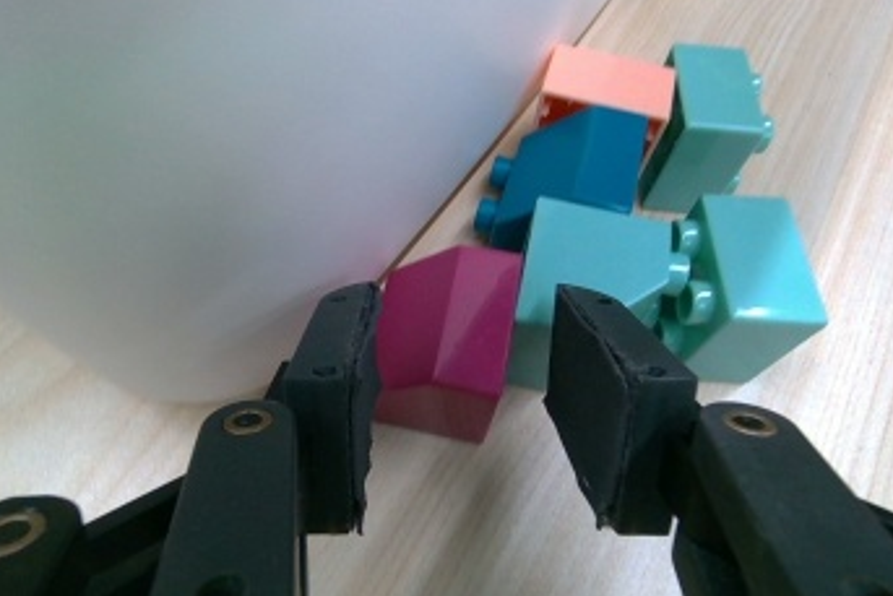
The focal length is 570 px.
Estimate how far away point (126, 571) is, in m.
0.06
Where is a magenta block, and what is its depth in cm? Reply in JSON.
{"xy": [449, 313], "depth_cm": 9.4}
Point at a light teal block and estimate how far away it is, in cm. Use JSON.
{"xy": [745, 311], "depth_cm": 10.9}
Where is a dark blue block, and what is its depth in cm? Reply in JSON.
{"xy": [574, 165], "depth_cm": 13.1}
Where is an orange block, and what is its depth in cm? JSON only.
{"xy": [592, 76], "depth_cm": 14.4}
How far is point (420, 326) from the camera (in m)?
0.10
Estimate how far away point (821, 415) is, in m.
0.13
